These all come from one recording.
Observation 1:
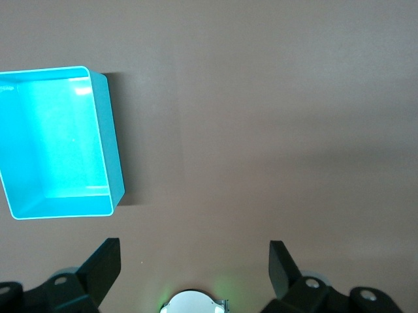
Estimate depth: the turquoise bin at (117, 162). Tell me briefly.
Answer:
About 62.5 cm from the camera.
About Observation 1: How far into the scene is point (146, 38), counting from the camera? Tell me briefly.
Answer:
Its depth is about 56.3 cm.
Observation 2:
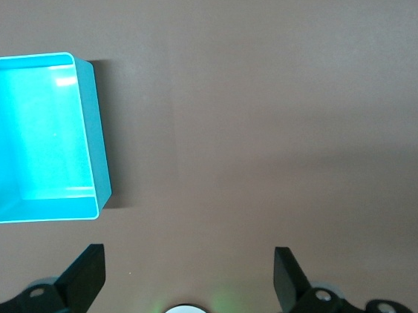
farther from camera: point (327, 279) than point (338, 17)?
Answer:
yes
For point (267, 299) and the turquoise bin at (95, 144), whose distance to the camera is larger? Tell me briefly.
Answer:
point (267, 299)
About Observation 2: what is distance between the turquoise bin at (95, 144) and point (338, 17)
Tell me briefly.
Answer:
That's roughly 55.6 cm.
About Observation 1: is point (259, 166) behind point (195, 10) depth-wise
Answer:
yes
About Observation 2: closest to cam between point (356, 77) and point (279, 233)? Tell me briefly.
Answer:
That would be point (356, 77).
